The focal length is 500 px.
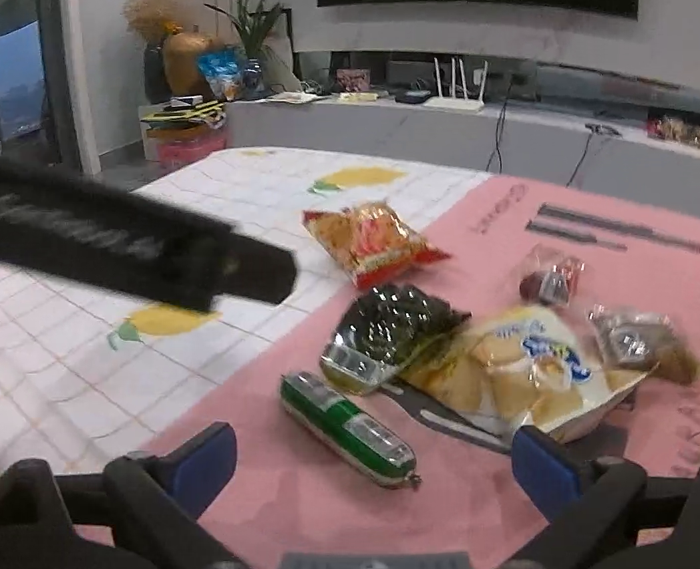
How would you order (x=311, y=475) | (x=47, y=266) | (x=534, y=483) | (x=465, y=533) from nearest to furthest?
(x=47, y=266)
(x=534, y=483)
(x=465, y=533)
(x=311, y=475)

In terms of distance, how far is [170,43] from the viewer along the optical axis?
1956 mm

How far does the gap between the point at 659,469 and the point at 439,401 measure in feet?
0.390

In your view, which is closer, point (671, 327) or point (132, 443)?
point (132, 443)

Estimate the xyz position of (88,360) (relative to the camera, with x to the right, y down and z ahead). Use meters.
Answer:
(-0.173, 0.048, 0.295)

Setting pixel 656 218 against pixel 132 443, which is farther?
pixel 656 218

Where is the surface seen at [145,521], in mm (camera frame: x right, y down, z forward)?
(-32, 36, 66)

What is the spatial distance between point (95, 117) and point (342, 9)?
1324 millimetres

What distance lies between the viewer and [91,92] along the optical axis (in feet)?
6.938

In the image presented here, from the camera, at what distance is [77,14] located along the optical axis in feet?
6.126

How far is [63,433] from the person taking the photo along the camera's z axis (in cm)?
23.7

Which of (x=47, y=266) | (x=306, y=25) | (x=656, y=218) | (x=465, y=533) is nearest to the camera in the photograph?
(x=47, y=266)

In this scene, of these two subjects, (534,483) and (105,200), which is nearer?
(105,200)

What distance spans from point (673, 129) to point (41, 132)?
2769 mm

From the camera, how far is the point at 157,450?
22.7 cm

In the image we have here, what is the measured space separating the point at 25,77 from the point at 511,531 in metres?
2.755

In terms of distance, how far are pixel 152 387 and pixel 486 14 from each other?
1.689m

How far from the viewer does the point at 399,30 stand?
1699 millimetres

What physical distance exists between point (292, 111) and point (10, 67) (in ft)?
5.291

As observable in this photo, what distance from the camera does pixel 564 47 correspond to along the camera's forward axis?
1433mm

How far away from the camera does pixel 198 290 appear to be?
93 millimetres

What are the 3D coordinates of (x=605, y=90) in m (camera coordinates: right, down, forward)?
(0.852, -0.671, 1.446)

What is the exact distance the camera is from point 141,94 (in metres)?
2.340
